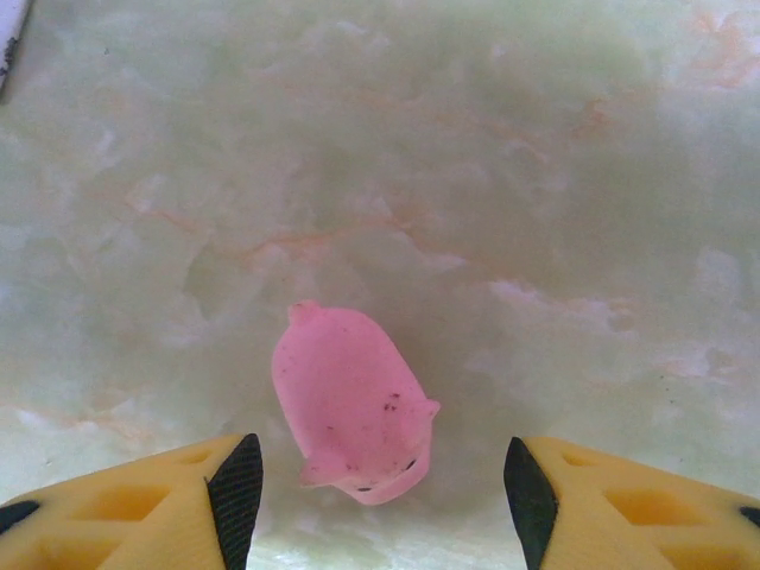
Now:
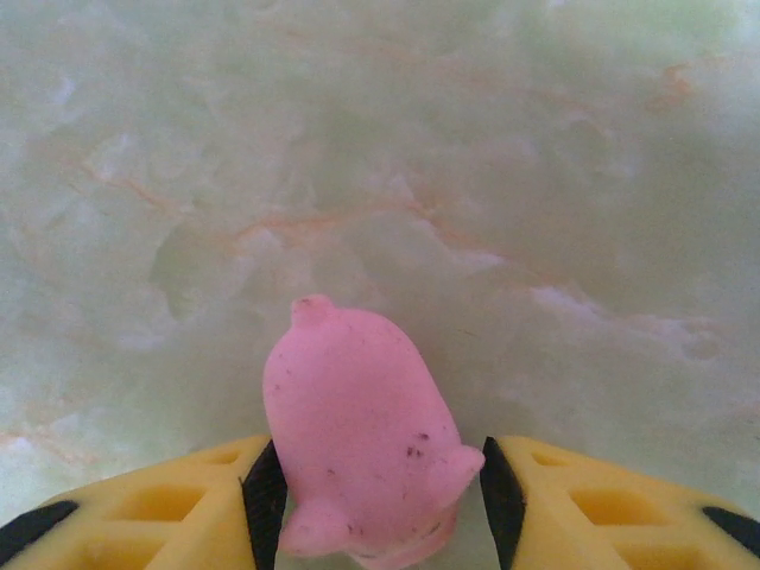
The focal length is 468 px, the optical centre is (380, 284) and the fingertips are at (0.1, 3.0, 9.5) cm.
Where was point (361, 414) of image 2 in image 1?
[349, 384]
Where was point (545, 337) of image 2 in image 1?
[501, 320]
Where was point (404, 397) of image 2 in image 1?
[380, 368]
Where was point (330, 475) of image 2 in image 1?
[329, 430]
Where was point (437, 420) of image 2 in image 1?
[405, 383]
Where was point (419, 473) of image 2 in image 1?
[395, 421]
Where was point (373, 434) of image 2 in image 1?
[358, 397]
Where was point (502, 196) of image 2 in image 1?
[462, 210]
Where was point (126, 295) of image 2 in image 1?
[166, 302]
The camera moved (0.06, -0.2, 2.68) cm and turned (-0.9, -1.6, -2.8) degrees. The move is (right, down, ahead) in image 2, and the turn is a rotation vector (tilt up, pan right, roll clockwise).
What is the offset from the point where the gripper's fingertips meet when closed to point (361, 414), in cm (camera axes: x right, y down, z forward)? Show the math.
In image 1: (349, 384)
Lens distortion: small
With the camera's turn undone = (349, 384) rotated by (0.9, 1.6, 2.8) degrees = (358, 375)
Disparity in y = 375 - 414 = -39 px
Pixels from centre = 375 - 284 = 91 px
Depth = (focal length · move down - pixels from centre · move ahead) / disparity = (468 · (-0.2) - 91 · 2.68) / (-39) = (-93.6 - 243.88) / (-39) = -337.48 / (-39) = 8.7 cm
Right of the camera = (x - centre x) · depth / focal length = (361 - 380) · 8.7 / 468 = -0.4 cm
Down from the camera = (y - centre y) · depth / focal length = (414 - 284) · 8.7 / 468 = 2.4 cm
From the fingertips = (right, down, depth) - fingertips = (-0.4, 2.4, 8.7) - (0.1, 3.0, 9.5) = (-0.5, -0.6, -0.8) cm
Would the fingertips close on that exact spot? yes
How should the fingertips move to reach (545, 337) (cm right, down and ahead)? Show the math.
In image 1: (501, 320)
Lens distortion: small
With the camera's turn undone = (501, 320) rotated by (0.9, 1.6, 2.8) degrees = (513, 319)
Disparity in x = 513 - 545 = -32 px
Pixels from centre = 513 - 380 = 133 px
Depth = (focal length · move right - pixels from centre · move ahead) / disparity = (468 · 0.06 - 133 · 2.68) / (-32) = (28.08 - 356.44) / (-32) = -328.36 / (-32) = 10.3 cm
Right of the camera = (x - centre x) · depth / focal length = (545 - 380) · 10.3 / 468 = 3.6 cm
Down from the camera = (y - centre y) · depth / focal length = (337 - 284) · 10.3 / 468 = 1.2 cm
From the fingertips = (right, down, depth) - fingertips = (3.6, 1.2, 10.3) - (0.1, 3.0, 9.5) = (3.5, -1.8, 0.8) cm
Would the fingertips close on that exact spot? no
